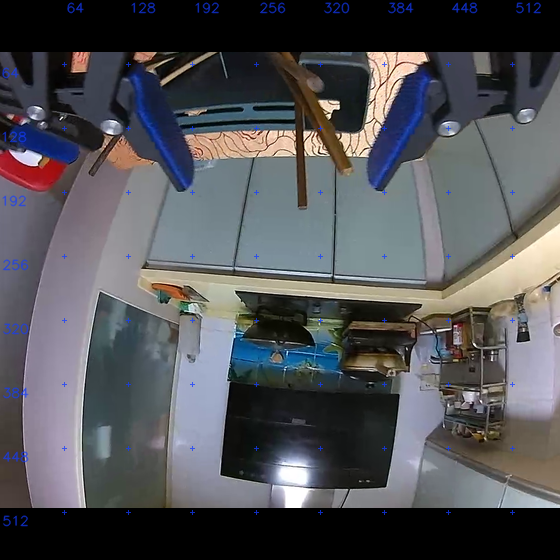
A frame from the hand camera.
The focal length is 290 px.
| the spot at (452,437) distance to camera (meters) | 1.163 |
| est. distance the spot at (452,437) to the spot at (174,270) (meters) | 1.576 |
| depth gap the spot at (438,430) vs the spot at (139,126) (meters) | 1.230 |
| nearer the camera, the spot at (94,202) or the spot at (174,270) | spot at (94,202) |
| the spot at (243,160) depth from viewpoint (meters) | 1.231 |
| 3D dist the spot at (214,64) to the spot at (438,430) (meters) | 1.792 |
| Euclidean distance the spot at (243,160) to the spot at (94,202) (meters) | 0.677 |
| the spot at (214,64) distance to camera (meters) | 0.247 |
